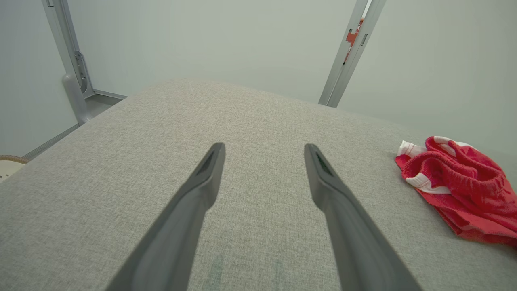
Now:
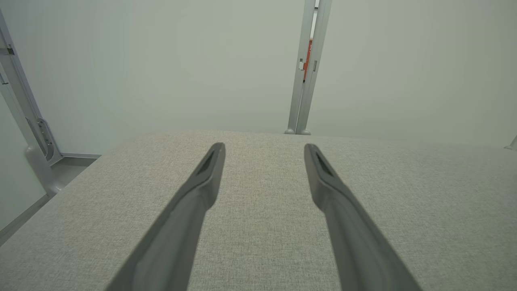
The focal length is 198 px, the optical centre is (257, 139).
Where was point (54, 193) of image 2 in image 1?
[83, 123]
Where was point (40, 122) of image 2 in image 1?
[77, 55]
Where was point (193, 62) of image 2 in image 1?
[235, 14]
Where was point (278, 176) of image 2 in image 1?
[314, 139]
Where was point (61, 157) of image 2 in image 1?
[93, 92]
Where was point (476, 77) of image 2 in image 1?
out of view
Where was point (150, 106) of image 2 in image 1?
[184, 55]
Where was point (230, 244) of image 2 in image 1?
[263, 188]
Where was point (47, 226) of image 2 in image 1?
[87, 140]
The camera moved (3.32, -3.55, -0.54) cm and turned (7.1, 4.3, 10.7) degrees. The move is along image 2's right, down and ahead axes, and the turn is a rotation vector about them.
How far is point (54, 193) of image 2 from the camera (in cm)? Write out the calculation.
Match in image 1: (83, 123)
Lens distortion: too large to triangulate
Estimated depth: about 62.4 cm
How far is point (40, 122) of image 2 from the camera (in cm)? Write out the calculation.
Match in image 1: (77, 55)
Lens distortion: too large to triangulate
Estimated depth: about 75.3 cm
